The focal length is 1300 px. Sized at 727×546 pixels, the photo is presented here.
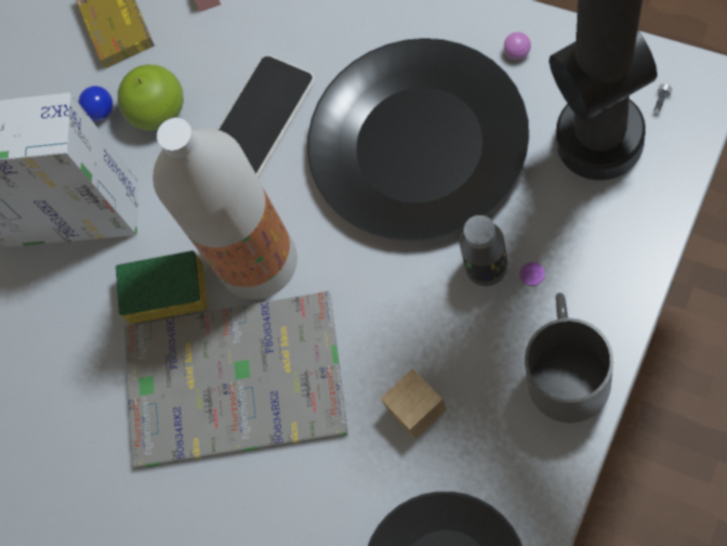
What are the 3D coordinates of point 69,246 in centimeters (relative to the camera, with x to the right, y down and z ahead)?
(-32.6, -2.9, 143.9)

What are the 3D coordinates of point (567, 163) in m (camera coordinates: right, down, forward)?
(0.213, -0.115, 1.364)

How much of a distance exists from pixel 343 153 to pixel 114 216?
0.840 ft

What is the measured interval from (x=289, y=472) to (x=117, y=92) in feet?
1.530

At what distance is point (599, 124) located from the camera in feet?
4.218

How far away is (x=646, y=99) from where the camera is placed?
1392mm

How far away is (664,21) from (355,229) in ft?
3.135

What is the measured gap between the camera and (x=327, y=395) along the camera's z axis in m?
1.324

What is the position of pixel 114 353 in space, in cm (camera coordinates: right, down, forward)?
(-26.7, 8.6, 138.7)

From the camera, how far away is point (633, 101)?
1.394 metres

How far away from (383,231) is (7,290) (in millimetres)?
426

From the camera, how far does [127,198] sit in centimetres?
140.6

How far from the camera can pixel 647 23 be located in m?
2.127

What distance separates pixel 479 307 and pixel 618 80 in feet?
0.911

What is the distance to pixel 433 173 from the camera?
1.397m

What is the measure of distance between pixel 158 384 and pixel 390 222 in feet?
0.971

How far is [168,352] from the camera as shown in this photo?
4.486 ft

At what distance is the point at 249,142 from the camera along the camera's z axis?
4.723ft
